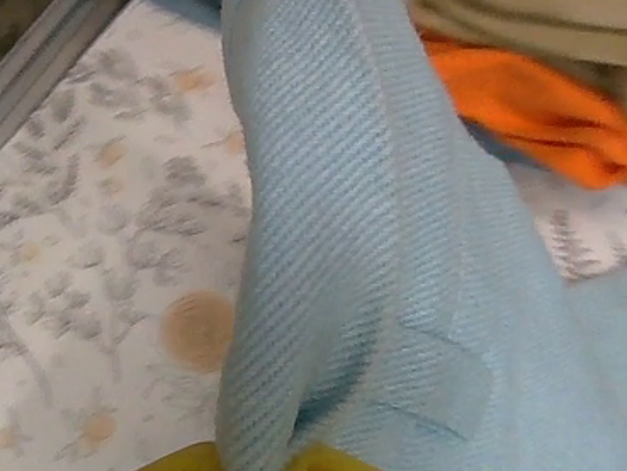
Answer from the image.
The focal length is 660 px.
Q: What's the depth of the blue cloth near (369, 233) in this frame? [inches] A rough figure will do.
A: 3
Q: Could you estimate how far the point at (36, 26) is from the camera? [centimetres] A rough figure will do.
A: 42
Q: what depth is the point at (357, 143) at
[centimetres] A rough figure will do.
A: 8
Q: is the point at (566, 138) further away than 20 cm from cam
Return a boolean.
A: True
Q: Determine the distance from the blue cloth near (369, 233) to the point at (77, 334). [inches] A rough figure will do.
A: 10
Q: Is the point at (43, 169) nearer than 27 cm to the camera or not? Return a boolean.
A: False
